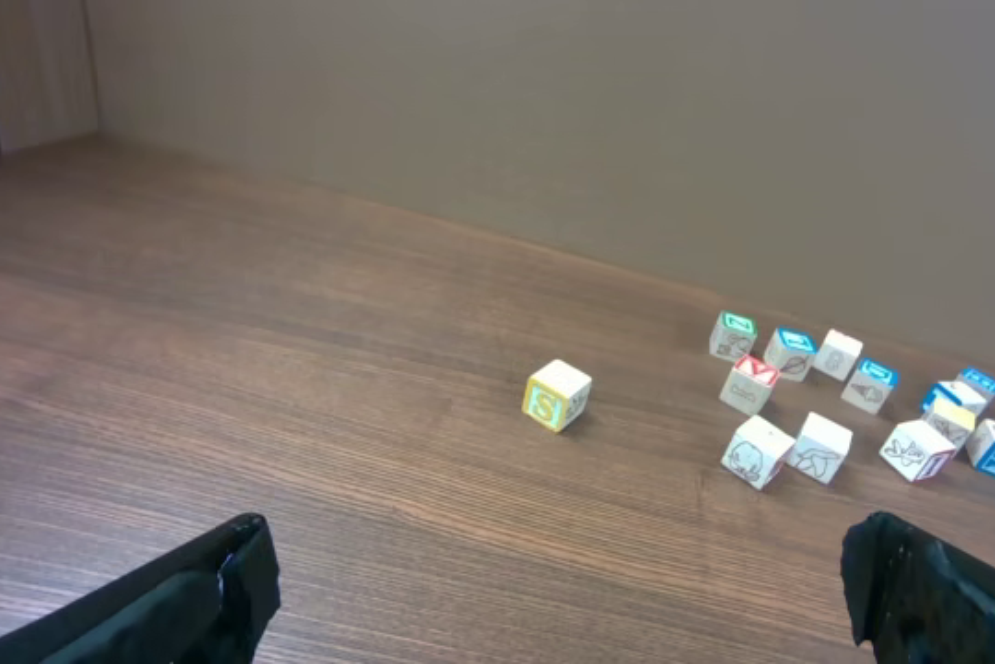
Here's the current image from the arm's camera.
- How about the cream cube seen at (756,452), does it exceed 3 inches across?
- No
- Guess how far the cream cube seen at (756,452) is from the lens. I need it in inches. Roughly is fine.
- 15 inches
